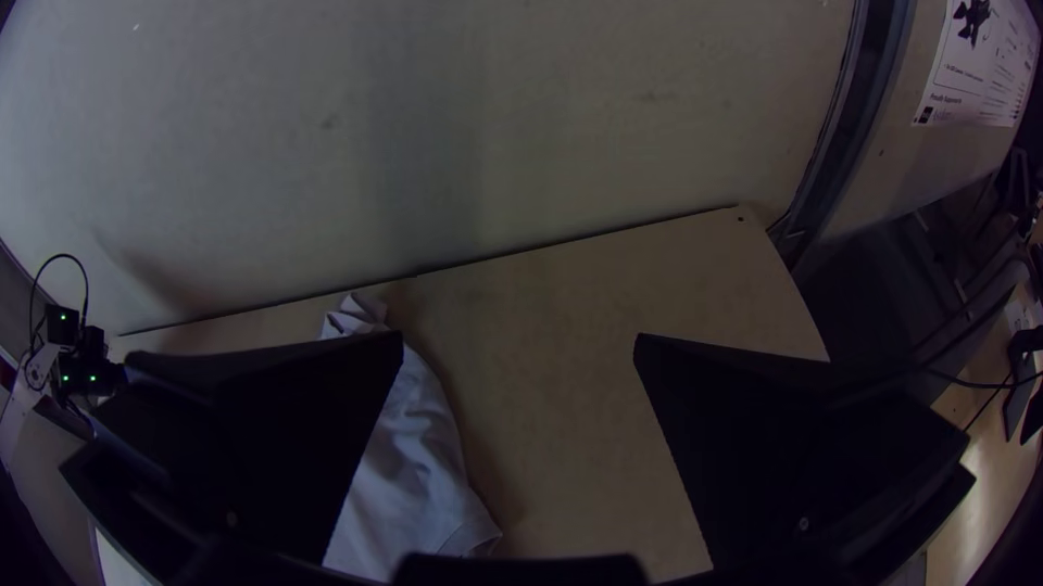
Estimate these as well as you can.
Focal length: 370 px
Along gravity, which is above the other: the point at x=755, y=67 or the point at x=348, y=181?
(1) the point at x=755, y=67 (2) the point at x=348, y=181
(1)

